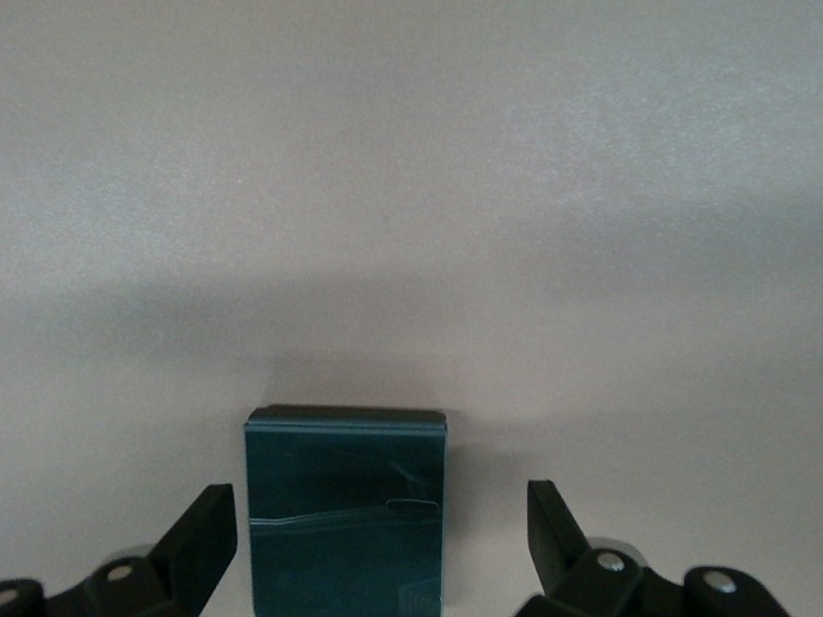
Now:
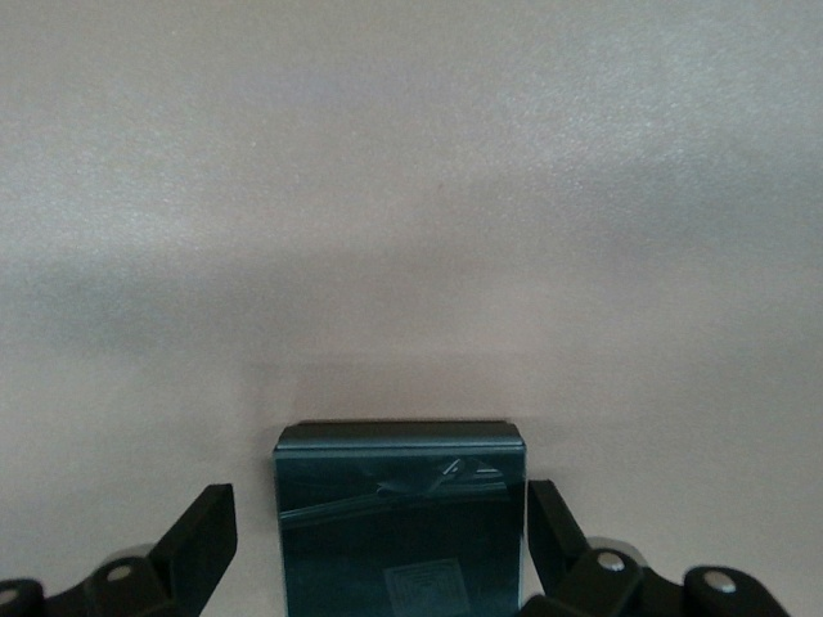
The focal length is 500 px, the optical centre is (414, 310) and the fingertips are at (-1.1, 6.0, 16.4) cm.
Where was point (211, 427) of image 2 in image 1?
[196, 409]
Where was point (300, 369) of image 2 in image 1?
[271, 362]
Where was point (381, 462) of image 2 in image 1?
[334, 440]
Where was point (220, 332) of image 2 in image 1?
[208, 329]
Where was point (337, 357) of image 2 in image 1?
[301, 353]
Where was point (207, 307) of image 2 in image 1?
[199, 309]
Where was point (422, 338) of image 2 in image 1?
[372, 340]
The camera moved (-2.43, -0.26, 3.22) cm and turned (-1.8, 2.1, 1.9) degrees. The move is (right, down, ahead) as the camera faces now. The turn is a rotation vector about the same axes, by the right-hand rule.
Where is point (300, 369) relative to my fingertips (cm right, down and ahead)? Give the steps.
Match in image 1: (271, 362)
Lens distortion: small
Without the rotation = (271, 362) rotated by (1.8, -2.1, -1.9) degrees = (253, 352)
Parallax in x = 253 - 300 = -47 px
Pixels from centre = 253 - 414 = -161 px
Depth = (focal length * move right - pixels from centre * move ahead) / parallax = (500 * (-2.43) - (-161) * 3.22) / (-47) = (-1215 - (-518.42)) / (-47) = -696.58 / (-47) = 14.8 cm
Right of the camera = (x - centre x) * depth / focal length = (300 - 414) * 14.8 / 500 = -3.4 cm
Down from the camera = (y - centre y) * depth / focal length = (369 - 310) * 14.8 / 500 = 1.7 cm
Offset = (right, down, depth) - fingertips = (-3.4, 1.7, 14.8) - (-1.1, 6.0, 16.4) = (-2.3, -4.3, -1.6) cm
Would closing now pinch that exact spot? no
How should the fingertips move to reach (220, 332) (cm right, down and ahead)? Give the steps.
Match in image 1: (208, 329)
Lens distortion: small
Without the rotation = (208, 329) rotated by (1.8, -2.1, -1.9) degrees = (187, 321)
Parallax in x = 187 - 220 = -33 px
Pixels from centre = 187 - 414 = -227 px
Depth = (focal length * move right - pixels from centre * move ahead) / parallax = (500 * (-2.43) - (-227) * 3.22) / (-33) = (-1215 - (-730.94)) / (-33) = -484.06 / (-33) = 14.7 cm
Right of the camera = (x - centre x) * depth / focal length = (220 - 414) * 14.7 / 500 = -5.7 cm
Down from the camera = (y - centre y) * depth / focal length = (332 - 310) * 14.7 / 500 = 0.6 cm
Offset = (right, down, depth) - fingertips = (-5.7, 0.6, 14.7) - (-1.1, 6.0, 16.4) = (-4.6, -5.4, -1.7) cm
Would closing now pinch that exact spot? no
